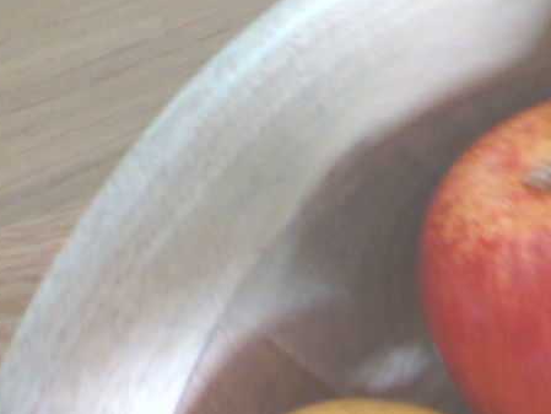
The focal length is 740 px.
How far does point column 59, row 224 lie from the point of view of this shot? A rough figure will do.
Answer: Around 25 centimeters.
How far does point column 16, row 43 lie from the point of view of this shot? A rough figure will do.
Answer: Around 25 centimeters.
How far does point column 104, row 30 lie from the point of view of this shot? A rough figure will do.
Answer: Around 26 centimeters.
How far does point column 82, row 6 lie from the point of view of this shot? A rough figure will do.
Answer: Around 26 centimeters.
How far does point column 21, row 12 lie from the point of view of this shot? A rough figure will do.
Answer: Around 26 centimeters.
How far does point column 247, row 3 lie from the point of view of this shot? A rough figure will do.
Answer: Around 26 centimeters.
what's the real distance point column 104, row 30 to point column 16, row 43
A rough figure will do.
Answer: Around 3 centimeters.
